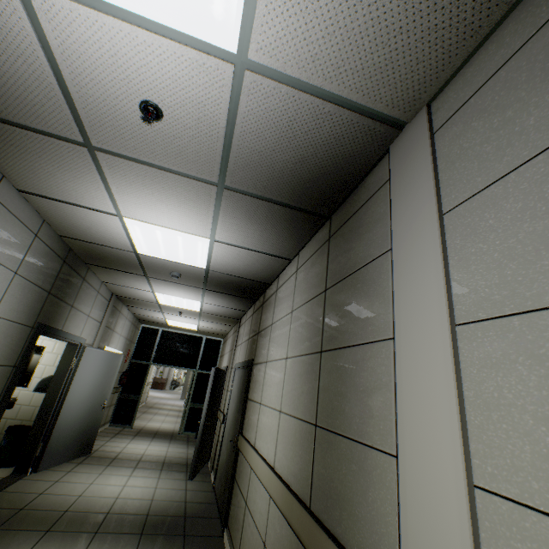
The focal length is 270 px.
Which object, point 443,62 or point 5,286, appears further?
point 5,286

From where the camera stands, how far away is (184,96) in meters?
1.60

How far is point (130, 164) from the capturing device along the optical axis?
2193 millimetres

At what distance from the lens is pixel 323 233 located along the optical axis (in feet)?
8.45

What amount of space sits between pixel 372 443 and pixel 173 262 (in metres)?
3.49

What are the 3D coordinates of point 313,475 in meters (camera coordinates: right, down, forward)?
(0.25, 1.27, 1.73)

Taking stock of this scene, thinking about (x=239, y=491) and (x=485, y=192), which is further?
(x=239, y=491)

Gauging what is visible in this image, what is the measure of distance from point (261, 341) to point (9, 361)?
122 inches

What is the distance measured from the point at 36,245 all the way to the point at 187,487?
4.58 m

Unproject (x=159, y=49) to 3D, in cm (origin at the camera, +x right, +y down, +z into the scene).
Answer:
(-58, -113, 138)

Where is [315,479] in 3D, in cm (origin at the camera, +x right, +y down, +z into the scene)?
(25, 127, 171)

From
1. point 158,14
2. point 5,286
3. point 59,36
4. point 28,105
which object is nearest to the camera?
point 158,14

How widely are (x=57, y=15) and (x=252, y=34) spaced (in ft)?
3.10

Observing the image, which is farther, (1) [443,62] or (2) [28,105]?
(2) [28,105]

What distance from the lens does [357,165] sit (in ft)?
6.21

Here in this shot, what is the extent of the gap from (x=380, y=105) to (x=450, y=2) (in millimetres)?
451

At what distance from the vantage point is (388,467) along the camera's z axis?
1161 mm

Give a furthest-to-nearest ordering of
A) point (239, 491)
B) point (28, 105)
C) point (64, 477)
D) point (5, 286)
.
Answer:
point (64, 477) → point (239, 491) → point (5, 286) → point (28, 105)

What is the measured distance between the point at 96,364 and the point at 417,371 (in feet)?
20.7

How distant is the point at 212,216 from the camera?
8.97 feet

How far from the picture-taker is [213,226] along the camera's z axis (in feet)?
9.65

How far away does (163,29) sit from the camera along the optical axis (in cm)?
131

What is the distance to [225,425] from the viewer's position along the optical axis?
5402mm
